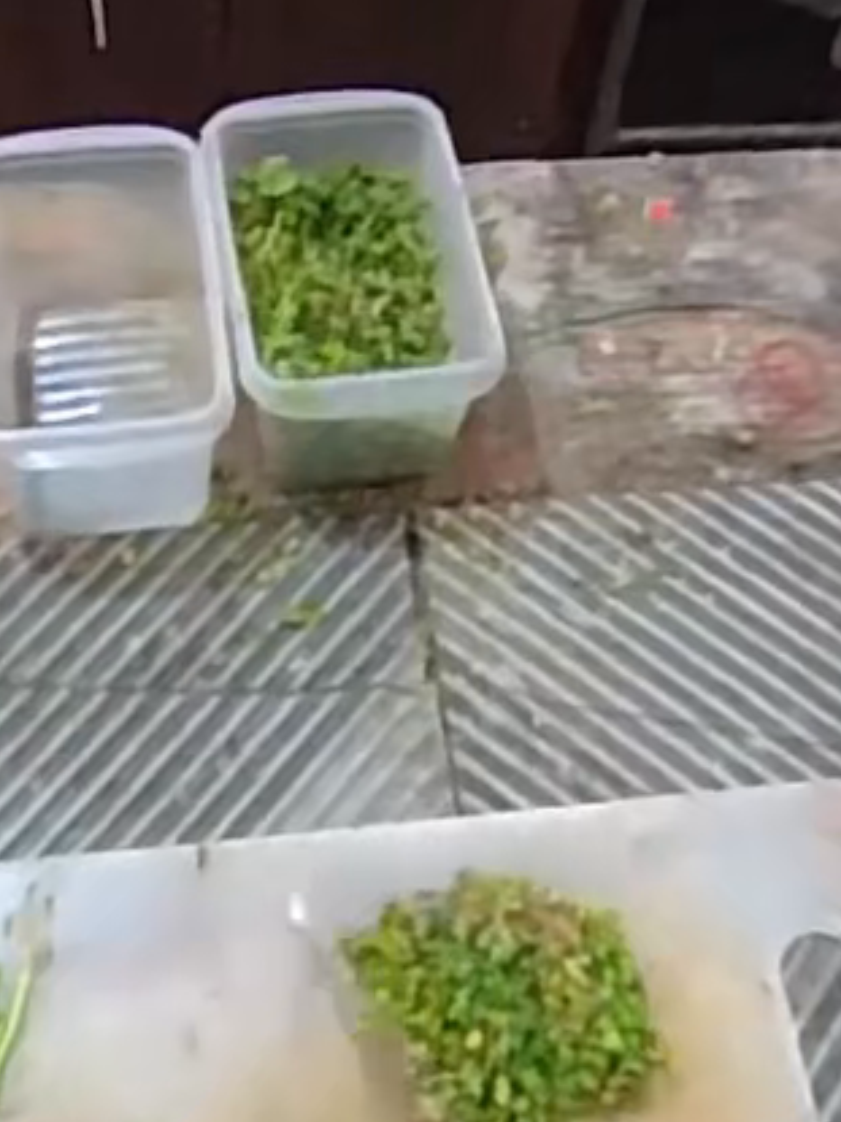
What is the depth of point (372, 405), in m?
0.669
